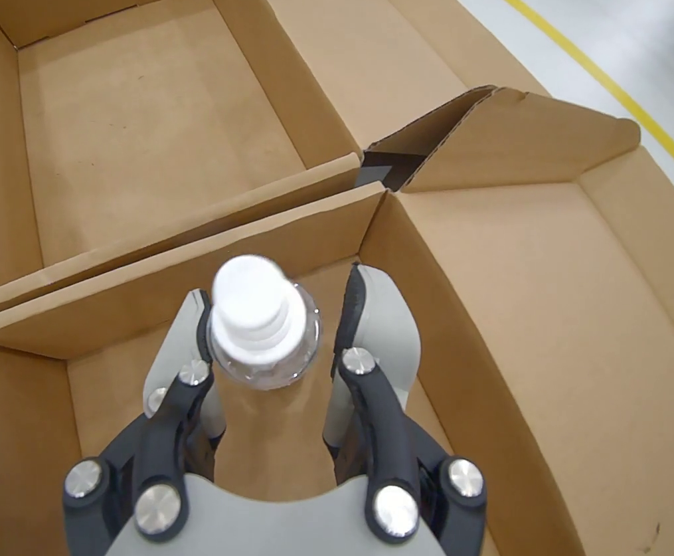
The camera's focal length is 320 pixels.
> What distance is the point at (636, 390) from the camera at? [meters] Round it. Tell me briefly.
Roughly 0.18 m.
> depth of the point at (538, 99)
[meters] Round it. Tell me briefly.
Looks like 0.16 m.
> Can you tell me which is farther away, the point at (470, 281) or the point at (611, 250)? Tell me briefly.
The point at (611, 250), I'd say.
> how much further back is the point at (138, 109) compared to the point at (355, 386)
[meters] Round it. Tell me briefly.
Roughly 0.17 m.
